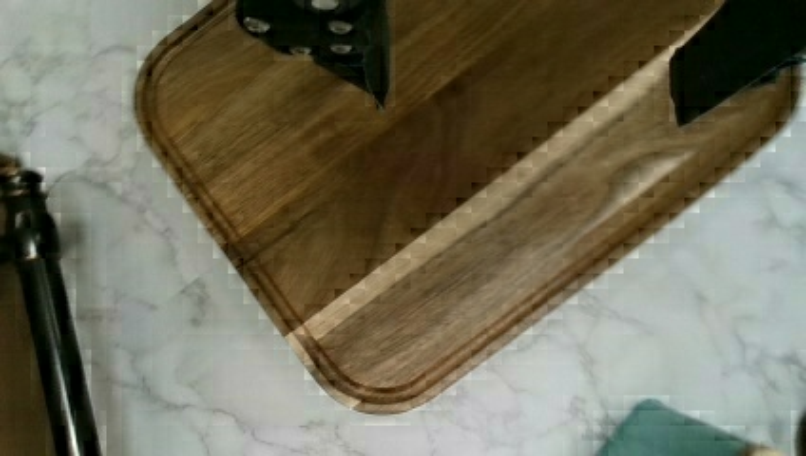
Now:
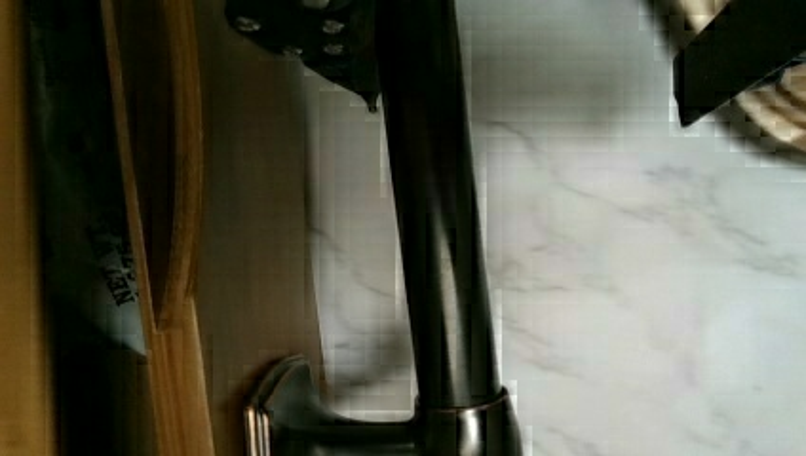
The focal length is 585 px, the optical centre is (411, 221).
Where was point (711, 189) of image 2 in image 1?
[337, 431]
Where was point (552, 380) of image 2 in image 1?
out of view
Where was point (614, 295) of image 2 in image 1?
out of view
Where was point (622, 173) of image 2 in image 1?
[289, 430]
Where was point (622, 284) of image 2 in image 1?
out of view
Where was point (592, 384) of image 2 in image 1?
out of view
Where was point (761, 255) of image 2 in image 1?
out of view
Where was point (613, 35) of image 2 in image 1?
[272, 354]
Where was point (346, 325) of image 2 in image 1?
out of view
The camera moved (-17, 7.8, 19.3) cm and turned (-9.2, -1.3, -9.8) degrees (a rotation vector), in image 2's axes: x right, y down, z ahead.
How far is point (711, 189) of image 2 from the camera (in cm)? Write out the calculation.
In image 1: (337, 431)
Lens distortion: small
With the camera's turn undone = (337, 431) rotated by (9.2, 1.3, 9.8) degrees = (328, 316)
Disparity in x = 328 - 711 = -383 px
Pixels from centre = 328 - 411 = -83 px
Depth = (focal length * move right - pixels from centre * move ahead) / disparity = (585 * (-17) - (-83) * 19.3) / (-383) = (-9945 - (-1601.9)) / (-383) = -8343.1 / (-383) = 21.8 cm
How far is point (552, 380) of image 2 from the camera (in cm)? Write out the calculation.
In image 1: out of view, so can't triangulate
Depth by eye: about 22.5 cm
